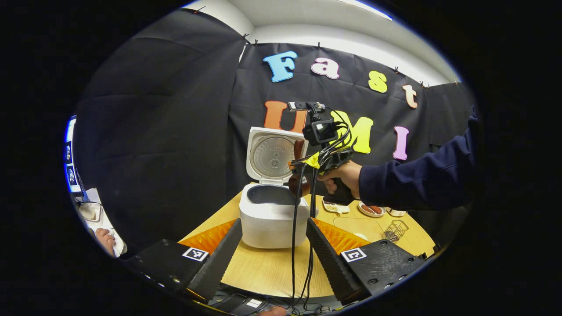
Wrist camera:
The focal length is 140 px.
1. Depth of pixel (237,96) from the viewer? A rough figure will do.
84 centimetres.
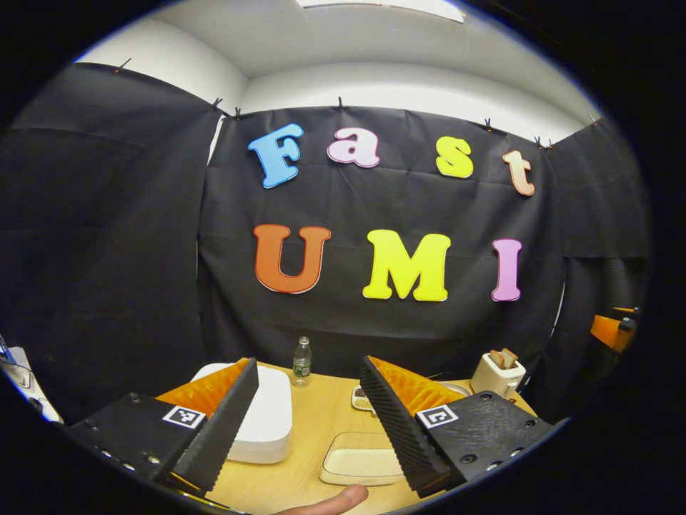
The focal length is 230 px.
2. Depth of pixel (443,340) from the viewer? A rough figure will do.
79 centimetres.
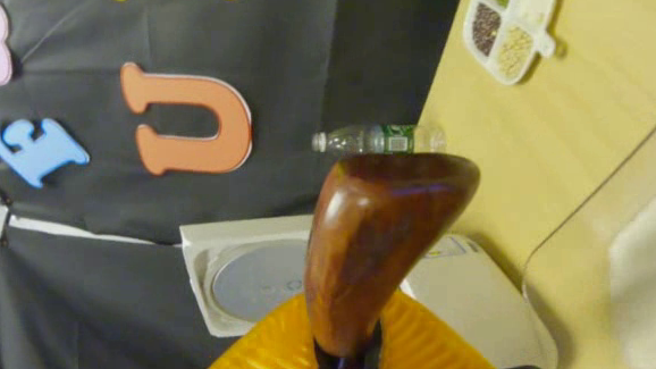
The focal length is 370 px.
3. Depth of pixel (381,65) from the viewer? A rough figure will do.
65 centimetres.
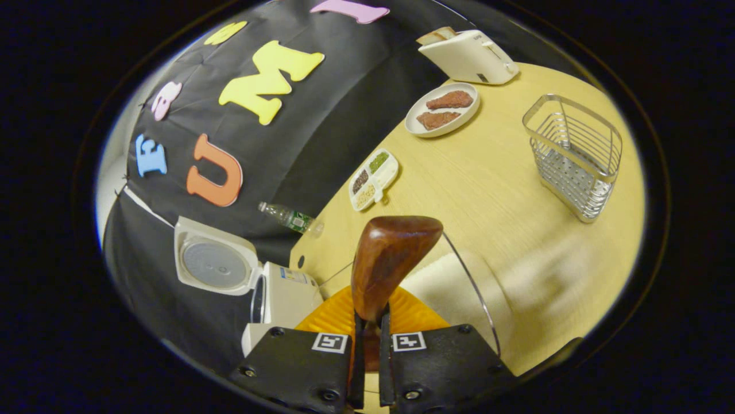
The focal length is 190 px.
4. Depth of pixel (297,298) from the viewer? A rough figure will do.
31 centimetres.
